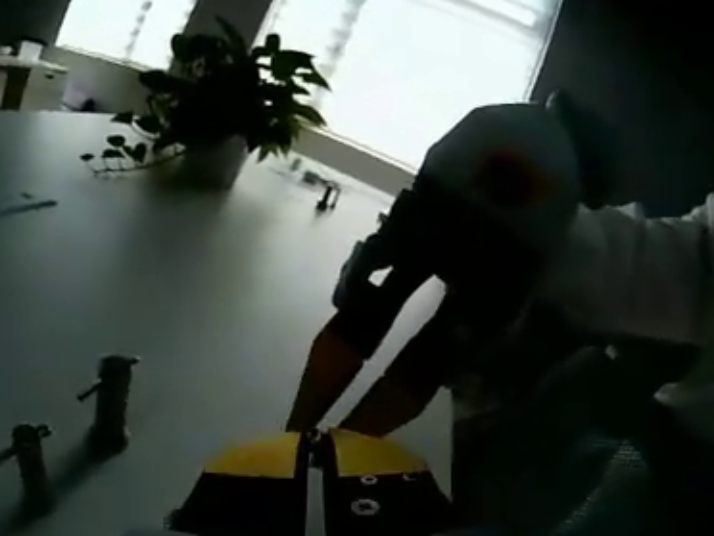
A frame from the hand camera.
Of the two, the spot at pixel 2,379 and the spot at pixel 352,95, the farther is the spot at pixel 352,95.
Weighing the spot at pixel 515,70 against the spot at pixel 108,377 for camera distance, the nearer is the spot at pixel 108,377.
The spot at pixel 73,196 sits 0.5 meters from the camera.
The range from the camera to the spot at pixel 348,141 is 2.4 meters.
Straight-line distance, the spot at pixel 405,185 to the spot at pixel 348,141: 0.4 meters.
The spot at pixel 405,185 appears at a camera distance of 2.3 meters.
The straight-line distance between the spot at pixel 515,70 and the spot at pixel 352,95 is 1.0 meters.
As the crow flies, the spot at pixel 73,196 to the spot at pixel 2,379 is 0.4 meters.
